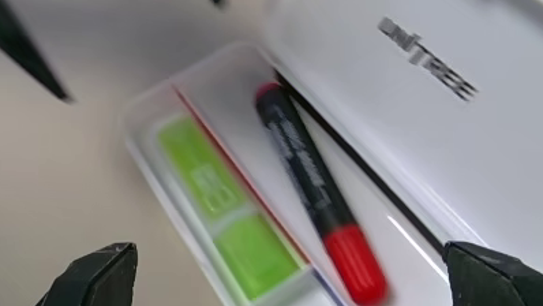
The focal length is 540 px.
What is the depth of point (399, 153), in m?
0.23
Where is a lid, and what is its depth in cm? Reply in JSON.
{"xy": [519, 123], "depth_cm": 18.7}
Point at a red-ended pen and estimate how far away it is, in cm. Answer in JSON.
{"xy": [348, 249], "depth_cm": 21.7}
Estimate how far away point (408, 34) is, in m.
0.22
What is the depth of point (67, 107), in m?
0.31
